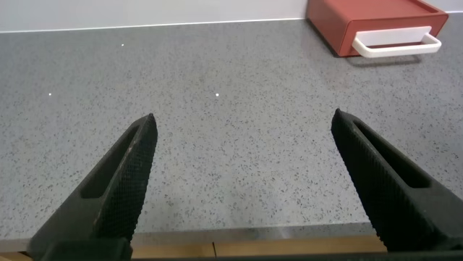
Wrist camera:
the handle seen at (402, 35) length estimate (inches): 6.1
